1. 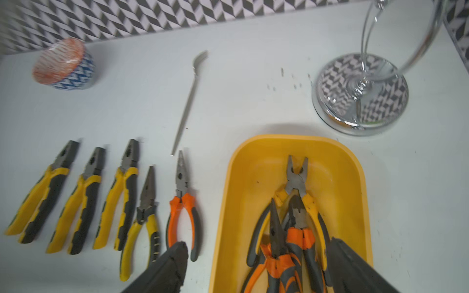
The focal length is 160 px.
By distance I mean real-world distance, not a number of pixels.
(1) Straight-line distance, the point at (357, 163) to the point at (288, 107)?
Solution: 15.3cm
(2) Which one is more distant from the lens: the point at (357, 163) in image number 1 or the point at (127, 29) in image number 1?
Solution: The point at (127, 29) in image number 1
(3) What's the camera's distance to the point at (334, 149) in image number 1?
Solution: 21.2cm
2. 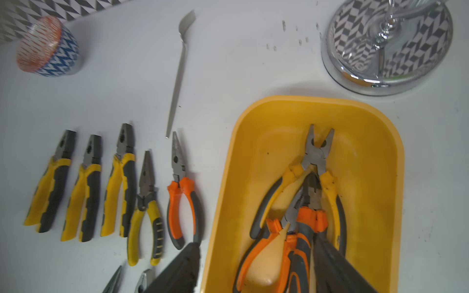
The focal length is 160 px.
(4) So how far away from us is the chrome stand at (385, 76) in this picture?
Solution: 20.6cm
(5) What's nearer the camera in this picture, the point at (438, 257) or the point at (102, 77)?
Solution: The point at (438, 257)
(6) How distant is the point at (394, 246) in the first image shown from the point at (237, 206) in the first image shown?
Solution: 21.6cm
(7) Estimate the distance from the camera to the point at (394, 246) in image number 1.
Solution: 21.7cm
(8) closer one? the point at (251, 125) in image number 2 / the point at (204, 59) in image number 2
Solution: The point at (251, 125) in image number 2
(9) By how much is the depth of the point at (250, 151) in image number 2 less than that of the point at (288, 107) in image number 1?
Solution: 7.6cm
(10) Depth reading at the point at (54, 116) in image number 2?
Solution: 35.1cm
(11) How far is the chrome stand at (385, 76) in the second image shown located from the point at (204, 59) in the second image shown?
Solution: 27.6cm
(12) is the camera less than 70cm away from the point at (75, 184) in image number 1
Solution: Yes
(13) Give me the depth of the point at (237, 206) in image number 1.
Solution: 23.2cm
